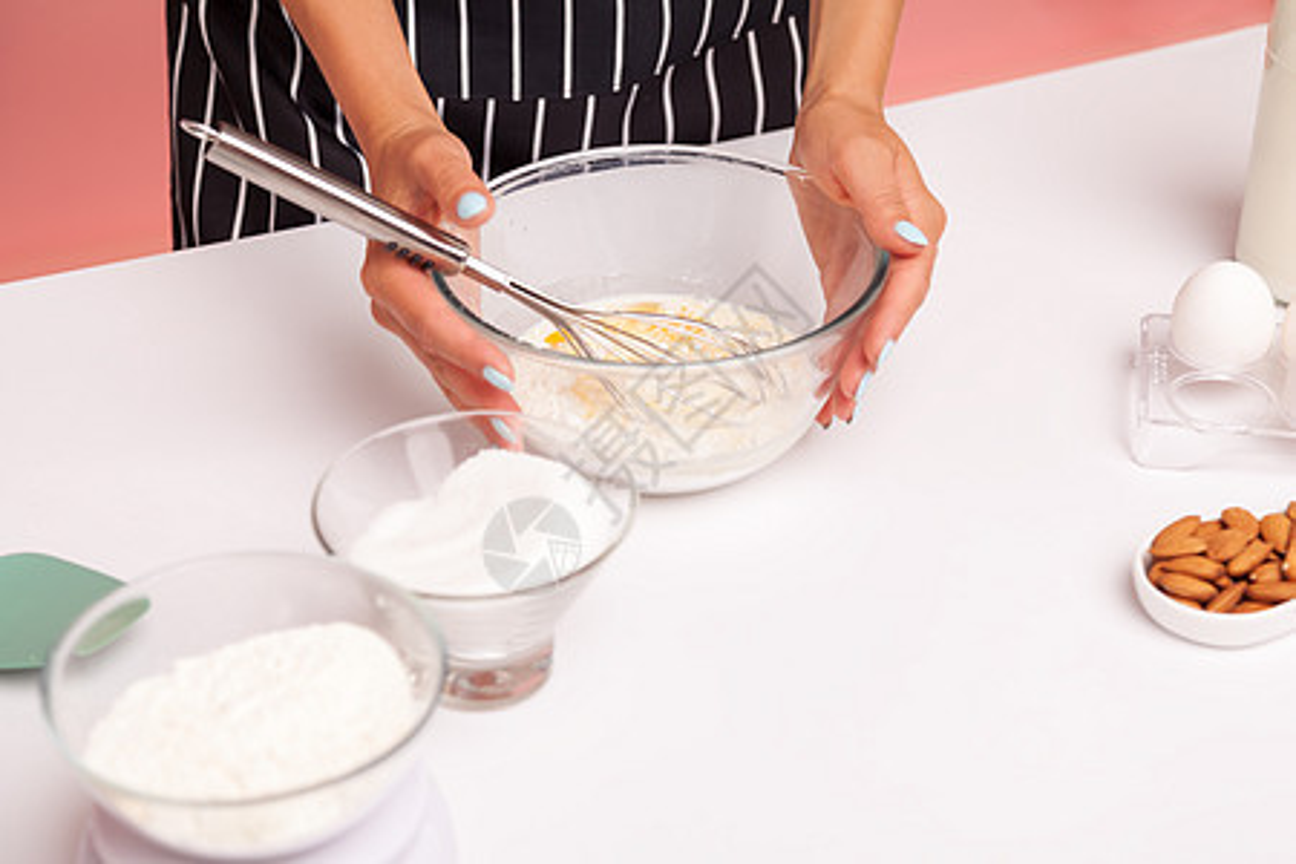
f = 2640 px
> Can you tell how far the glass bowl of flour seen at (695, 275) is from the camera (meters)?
About 1.283 meters.
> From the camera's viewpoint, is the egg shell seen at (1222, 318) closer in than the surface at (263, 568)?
No
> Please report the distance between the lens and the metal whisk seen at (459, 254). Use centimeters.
About 114.3 centimeters from the camera.
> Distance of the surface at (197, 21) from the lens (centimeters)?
147.7 centimeters from the camera.
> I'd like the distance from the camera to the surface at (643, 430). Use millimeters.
Its depth is about 1128 millimeters.
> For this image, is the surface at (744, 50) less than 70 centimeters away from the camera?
No
